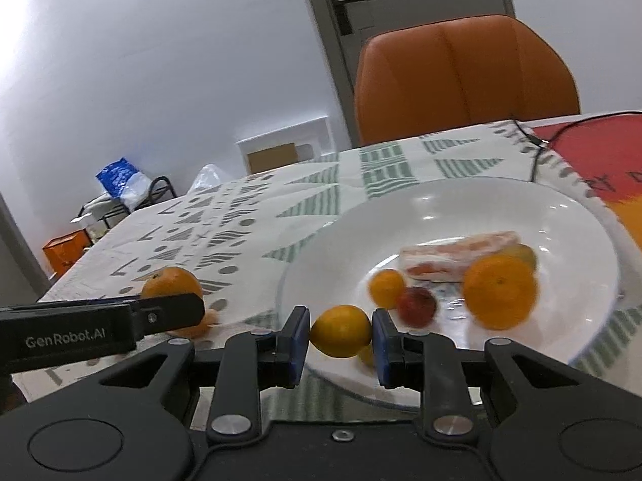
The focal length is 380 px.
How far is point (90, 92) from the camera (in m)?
1.67
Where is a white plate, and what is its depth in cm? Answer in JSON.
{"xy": [578, 274], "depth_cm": 18.7}
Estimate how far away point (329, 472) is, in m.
0.05
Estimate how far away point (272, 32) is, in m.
1.52
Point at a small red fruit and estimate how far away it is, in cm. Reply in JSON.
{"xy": [415, 303], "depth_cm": 20.9}
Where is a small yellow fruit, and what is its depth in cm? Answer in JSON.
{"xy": [342, 330], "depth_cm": 12.3}
